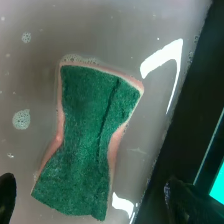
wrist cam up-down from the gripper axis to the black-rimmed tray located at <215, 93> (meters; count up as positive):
+0.035
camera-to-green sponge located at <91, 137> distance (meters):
0.134
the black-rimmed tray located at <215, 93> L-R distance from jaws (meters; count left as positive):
-0.066
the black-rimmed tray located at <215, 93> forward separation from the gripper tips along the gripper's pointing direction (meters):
0.028
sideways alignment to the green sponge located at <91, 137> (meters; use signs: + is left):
-0.001
